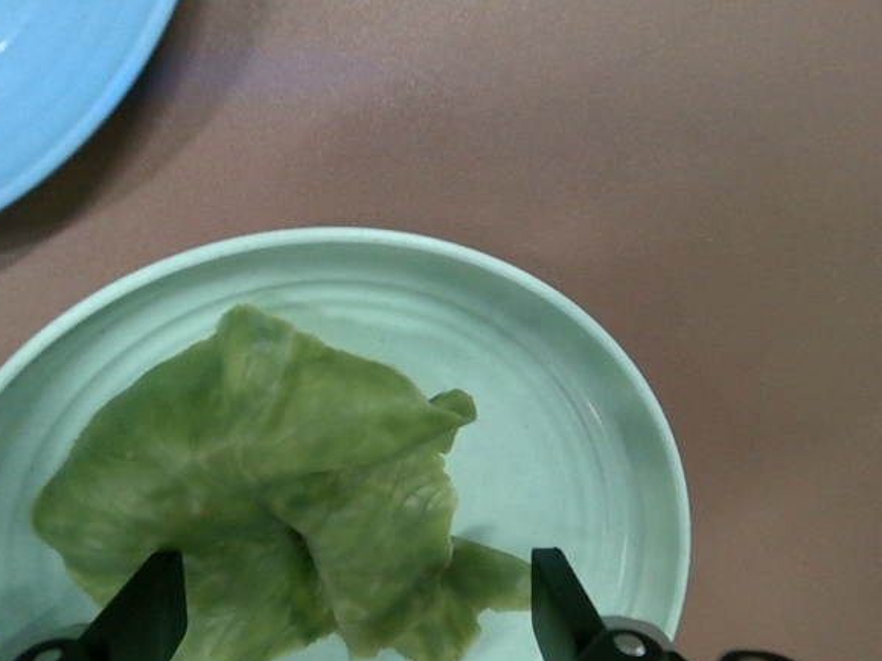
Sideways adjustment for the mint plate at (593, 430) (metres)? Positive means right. +0.07
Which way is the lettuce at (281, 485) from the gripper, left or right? left
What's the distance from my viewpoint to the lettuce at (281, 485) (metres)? 0.14
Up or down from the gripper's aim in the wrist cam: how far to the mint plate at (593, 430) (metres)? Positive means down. -0.03
